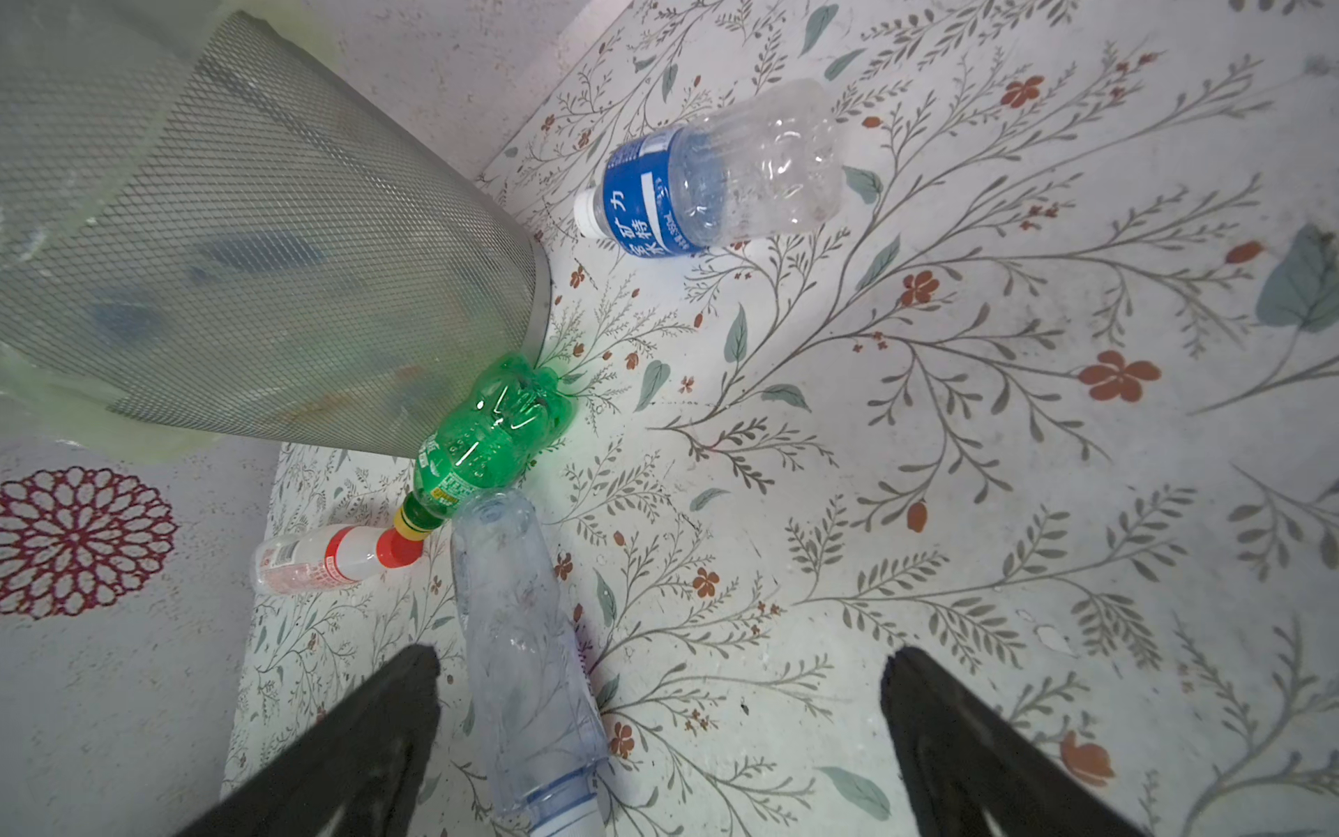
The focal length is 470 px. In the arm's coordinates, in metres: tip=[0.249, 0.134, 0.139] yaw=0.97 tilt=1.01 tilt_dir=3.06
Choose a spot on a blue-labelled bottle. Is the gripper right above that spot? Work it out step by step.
Blue-labelled bottle: pixel (699, 181)
Spot straight below the gripper: (865, 640)
Error right in the image ≈ -0.036 m
Error up in the image ≈ 0.202 m
Image right, in the arm's axes = (cos(yaw), sin(yaw)) = (cos(0.97), sin(0.97)) = (0.565, 0.825)
Image up, in the arm's axes = (-sin(yaw), cos(yaw)) = (-0.825, 0.565)
Move = error right · image right + error up · image up = -0.036 · (0.565, 0.825) + 0.202 · (-0.825, 0.565) = (-0.187, 0.084) m
Target = tip + move = (0.249, 0.134) + (-0.187, 0.084) = (0.062, 0.218) m
Distance to move = √((-0.187)² + 0.084²) = 0.205 m
Lined up (within 0.02 m)? 0.205 ≥ 0.02, so no
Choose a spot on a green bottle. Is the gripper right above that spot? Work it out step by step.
Green bottle: pixel (518, 413)
Spot straight below the gripper: (865, 640)
Error right in the image ≈ -0.182 m
Error up in the image ≈ 0.117 m
Image right, in the arm's axes = (cos(yaw), sin(yaw)) = (cos(0.97), sin(0.97)) = (0.565, 0.825)
Image up, in the arm's axes = (-sin(yaw), cos(yaw)) = (-0.825, 0.565)
Move = error right · image right + error up · image up = -0.182 · (0.565, 0.825) + 0.117 · (-0.825, 0.565) = (-0.199, -0.084) m
Target = tip + move = (0.249, 0.134) + (-0.199, -0.084) = (0.050, 0.050) m
Distance to move = √((-0.199)² + (-0.084)²) = 0.216 m
Lined up (within 0.02 m)? 0.216 ≥ 0.02, so no
